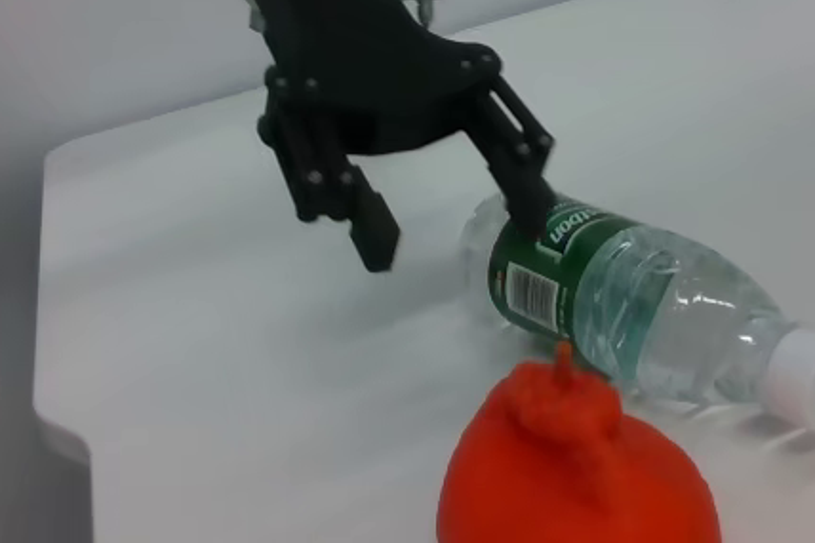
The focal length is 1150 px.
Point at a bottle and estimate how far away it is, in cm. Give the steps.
Location: (652, 307)
Endpoints: (635, 390), (686, 239)
Span in the image = sqrt((686 - 635)**2 + (390 - 239)**2) = 159 px
Real span ~ 5.9 cm
Depth = focal length * real span / span in the image = 1150 * 5.9 / 159 = 42.7 cm
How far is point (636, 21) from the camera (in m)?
0.89
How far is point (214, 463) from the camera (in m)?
0.46
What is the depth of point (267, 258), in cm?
62.9
